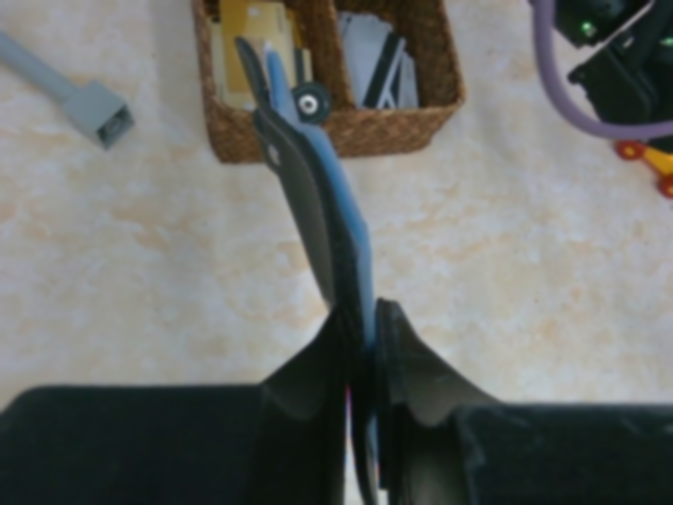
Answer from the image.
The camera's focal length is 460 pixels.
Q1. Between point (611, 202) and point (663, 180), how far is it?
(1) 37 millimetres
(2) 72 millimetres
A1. (2)

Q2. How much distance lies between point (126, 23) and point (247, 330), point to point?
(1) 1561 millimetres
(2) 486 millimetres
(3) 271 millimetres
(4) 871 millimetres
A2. (3)

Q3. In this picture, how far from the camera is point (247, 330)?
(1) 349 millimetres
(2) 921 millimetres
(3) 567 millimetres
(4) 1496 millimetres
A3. (1)

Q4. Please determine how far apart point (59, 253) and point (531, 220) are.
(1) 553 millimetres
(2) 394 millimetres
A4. (2)

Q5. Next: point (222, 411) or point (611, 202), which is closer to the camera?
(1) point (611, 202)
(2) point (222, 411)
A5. (2)

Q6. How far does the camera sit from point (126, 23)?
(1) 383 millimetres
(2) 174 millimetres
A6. (1)

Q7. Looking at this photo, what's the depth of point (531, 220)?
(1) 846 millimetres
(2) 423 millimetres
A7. (2)

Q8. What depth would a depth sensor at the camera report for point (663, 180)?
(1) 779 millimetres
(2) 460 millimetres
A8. (2)

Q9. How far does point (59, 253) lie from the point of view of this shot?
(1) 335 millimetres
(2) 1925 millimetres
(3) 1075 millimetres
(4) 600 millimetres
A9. (1)

